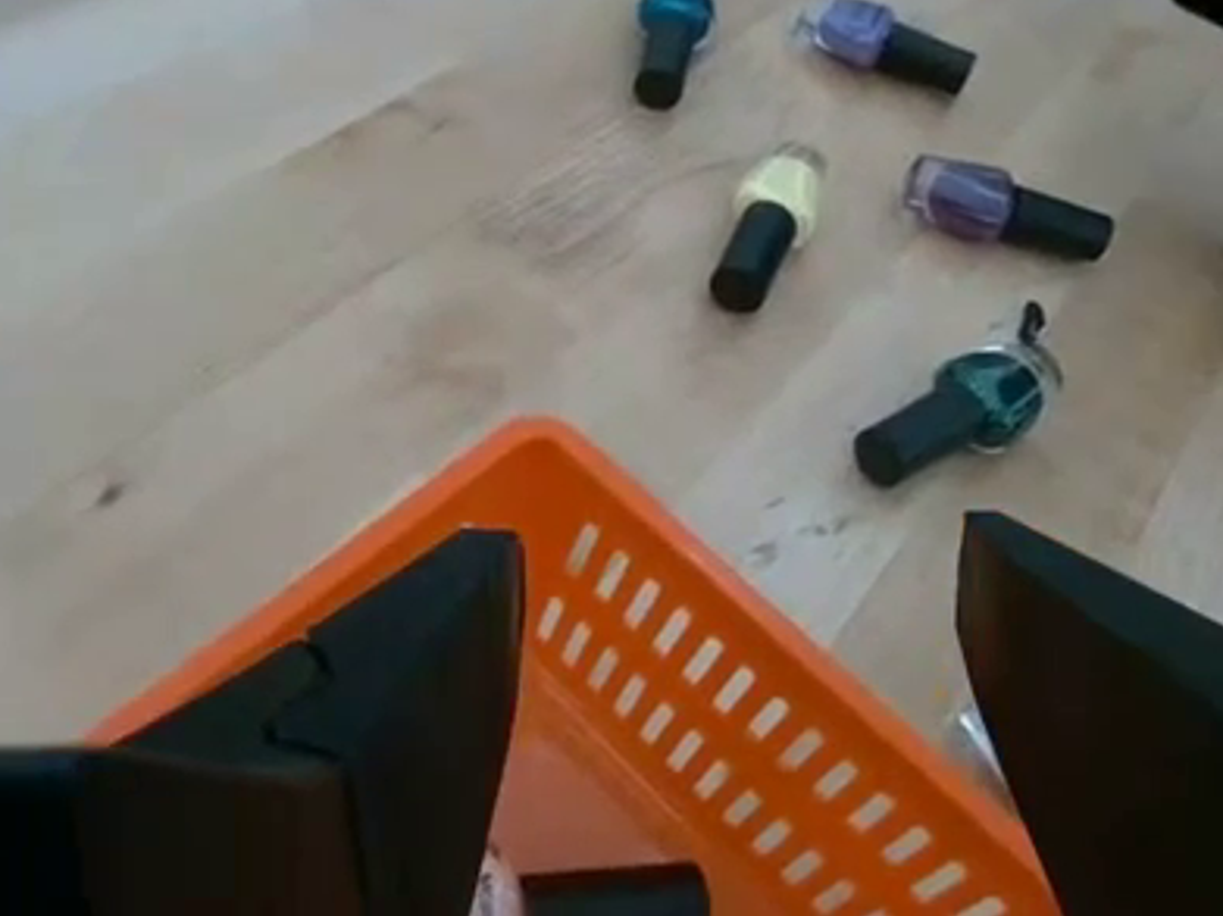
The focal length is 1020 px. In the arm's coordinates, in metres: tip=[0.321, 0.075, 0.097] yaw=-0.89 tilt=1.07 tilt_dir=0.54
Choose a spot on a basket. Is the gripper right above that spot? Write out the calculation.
Basket: pixel (708, 751)
Spot straight below the gripper: (564, 825)
Offset right in the picture ≈ 0.023 m
Offset up in the picture ≈ 0.009 m
Picture right, in the arm's axes = (cos(yaw), sin(yaw)) = (cos(-0.89), sin(-0.89)) = (0.629, -0.777)
Picture up, in the arm's axes = (-sin(yaw), cos(yaw)) = (0.777, 0.629)
Move = offset right × picture right + offset up × picture up = 0.023 × (0.629, -0.777) + 0.009 × (0.777, 0.629) = (0.021, -0.012) m
Target = tip + move = (0.321, 0.075) + (0.021, -0.012) = (0.342, 0.063) m
Length of the move = √(0.021² + (-0.012)²) = 0.024 m
Lined up (within 0.02 m)? 0.024 ≥ 0.02, so no
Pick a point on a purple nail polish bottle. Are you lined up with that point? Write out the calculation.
Purple nail polish bottle: pixel (964, 198)
Spot straight below the gripper: (564, 825)
Offset right in the picture ≈ 0.108 m
Offset up in the picture ≈ 0.180 m
Picture right, in the arm's axes = (cos(yaw), sin(yaw)) = (cos(-0.89), sin(-0.89)) = (0.629, -0.777)
Picture up, in the arm's axes = (-sin(yaw), cos(yaw)) = (0.777, 0.629)
Move = offset right × picture right + offset up × picture up = 0.108 × (0.629, -0.777) + 0.180 × (0.777, 0.629) = (0.208, 0.029) m
Target = tip + move = (0.321, 0.075) + (0.208, 0.029) = (0.529, 0.104) m
Length of the move = √(0.208² + 0.029²) = 0.210 m
Lined up (within 0.02 m)? 0.210 ≥ 0.02, so no
